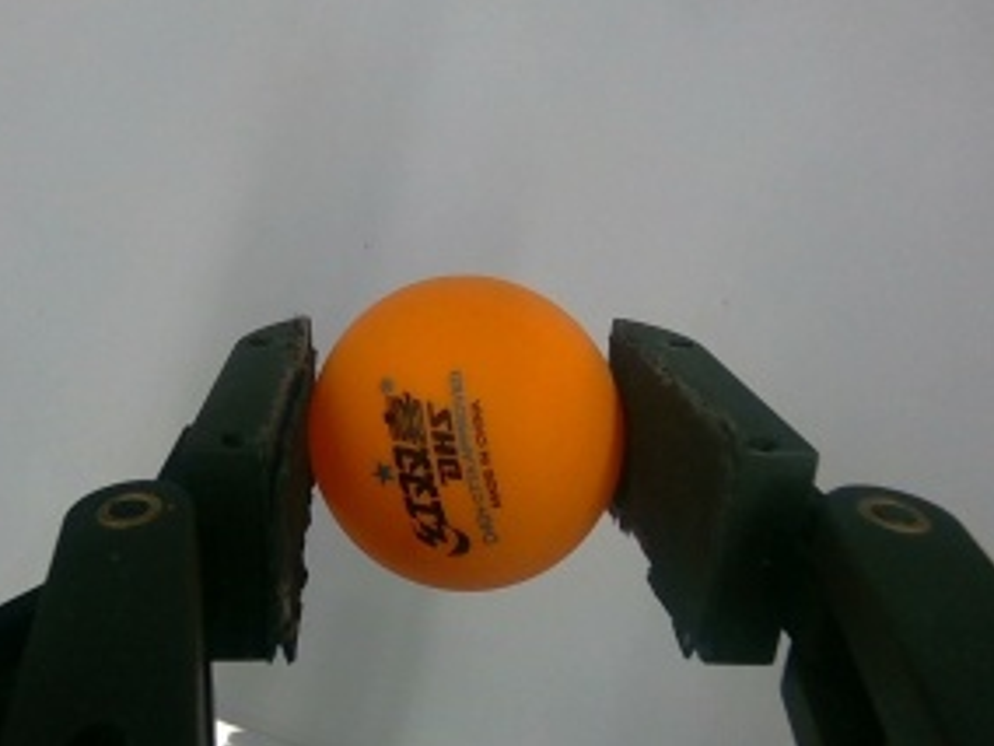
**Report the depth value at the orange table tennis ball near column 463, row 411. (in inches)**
3 inches

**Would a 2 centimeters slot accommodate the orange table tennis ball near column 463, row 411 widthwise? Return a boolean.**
false

